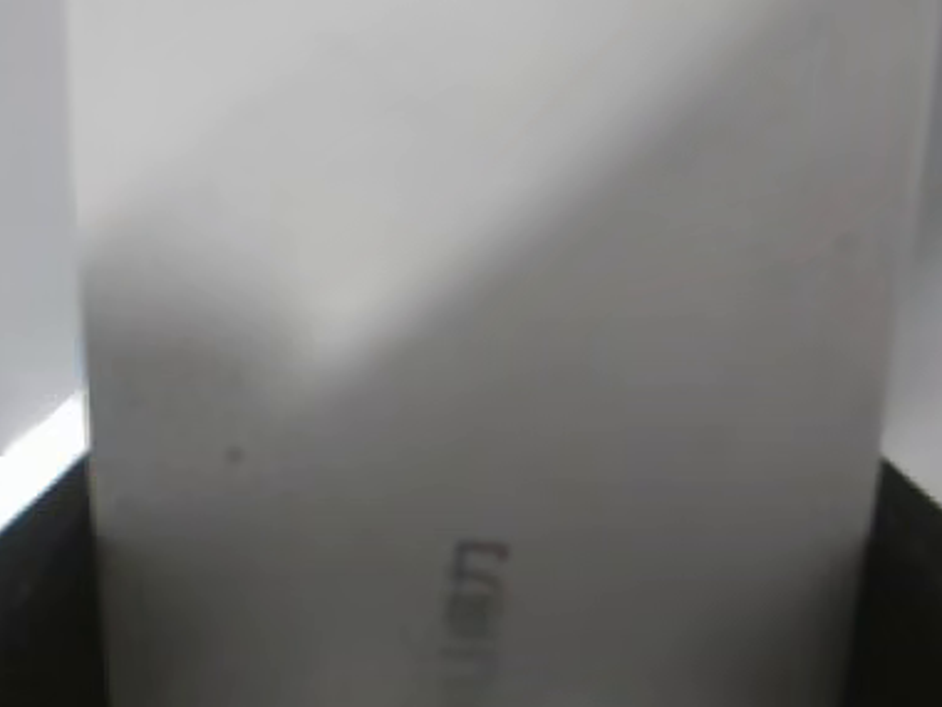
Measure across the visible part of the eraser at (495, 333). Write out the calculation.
True size: about 5.8 cm
Edge pixels: (85, 333), (891, 333)
Size in the image = 891 - 85 = 806 px
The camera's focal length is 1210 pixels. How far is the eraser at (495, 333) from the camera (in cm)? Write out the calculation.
Depth = focal length * true size / size in the image = 1210 * 5.8 / 806 = 8.7 cm
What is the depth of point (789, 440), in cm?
9.0
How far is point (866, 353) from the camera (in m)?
0.089
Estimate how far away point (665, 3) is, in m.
0.082
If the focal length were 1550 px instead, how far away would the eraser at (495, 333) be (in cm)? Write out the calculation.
Depth = focal length * true size / size in the image = 1550 * 5.8 / 806 = 11.2 cm
